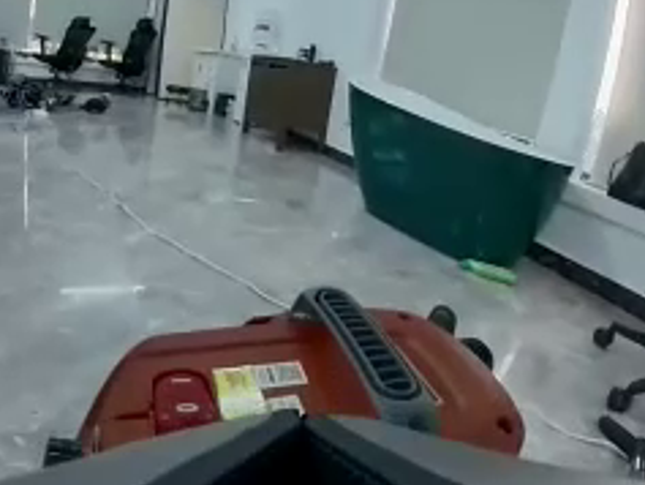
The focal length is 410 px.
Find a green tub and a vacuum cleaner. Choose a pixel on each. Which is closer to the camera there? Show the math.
Green tub: pixel (450, 178), depth ≈ 165.9 cm
Vacuum cleaner: pixel (295, 380), depth ≈ 24.0 cm
Depths: 24.0 < 165.9
Answer: vacuum cleaner
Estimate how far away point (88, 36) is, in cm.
546.5
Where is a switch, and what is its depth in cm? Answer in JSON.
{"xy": [178, 396], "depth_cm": 20.8}
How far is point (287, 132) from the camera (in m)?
3.664
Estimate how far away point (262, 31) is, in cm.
442.0
